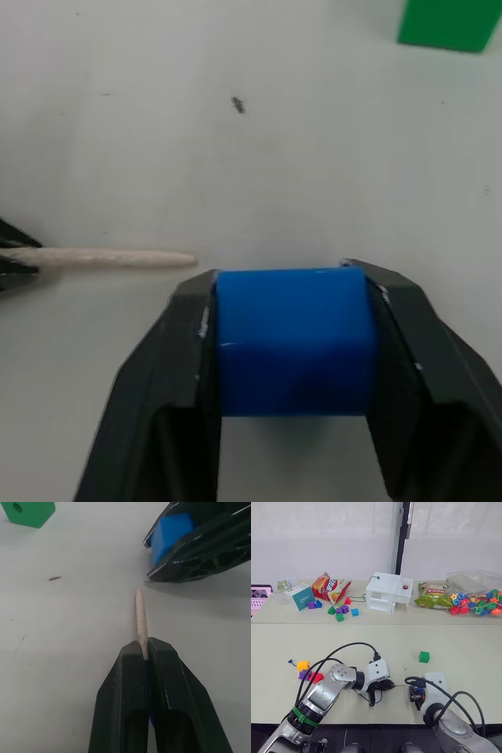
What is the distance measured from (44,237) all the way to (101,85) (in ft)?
0.20

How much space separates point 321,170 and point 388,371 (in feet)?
0.22

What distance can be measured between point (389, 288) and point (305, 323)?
0.054ft

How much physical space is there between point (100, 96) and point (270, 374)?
11.5 centimetres

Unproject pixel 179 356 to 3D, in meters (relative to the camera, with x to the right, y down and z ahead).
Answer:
(-0.011, 0.016, 0.063)

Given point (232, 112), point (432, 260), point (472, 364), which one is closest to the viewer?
point (472, 364)

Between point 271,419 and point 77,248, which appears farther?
point 77,248

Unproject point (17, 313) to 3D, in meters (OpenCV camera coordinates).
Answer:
(-0.063, 0.017, 0.108)

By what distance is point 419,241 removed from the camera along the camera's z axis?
10.9 cm

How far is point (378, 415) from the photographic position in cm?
7.4

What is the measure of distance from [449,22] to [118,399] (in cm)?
14.3

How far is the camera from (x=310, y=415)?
0.08 metres

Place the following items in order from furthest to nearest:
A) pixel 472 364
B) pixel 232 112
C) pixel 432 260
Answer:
pixel 232 112, pixel 432 260, pixel 472 364

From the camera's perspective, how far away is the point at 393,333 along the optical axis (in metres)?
0.07

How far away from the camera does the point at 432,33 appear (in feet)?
0.44

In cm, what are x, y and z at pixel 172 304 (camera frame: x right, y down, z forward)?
(-1.4, 1.0, 7.3)

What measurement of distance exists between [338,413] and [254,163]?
0.07 m

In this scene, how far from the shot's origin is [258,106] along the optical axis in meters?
0.13

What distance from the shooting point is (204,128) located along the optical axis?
0.429ft

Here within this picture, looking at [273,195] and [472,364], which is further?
[273,195]

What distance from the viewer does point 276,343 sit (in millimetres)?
74

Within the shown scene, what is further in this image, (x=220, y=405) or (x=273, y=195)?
(x=273, y=195)

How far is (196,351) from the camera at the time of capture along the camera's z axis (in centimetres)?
6.3
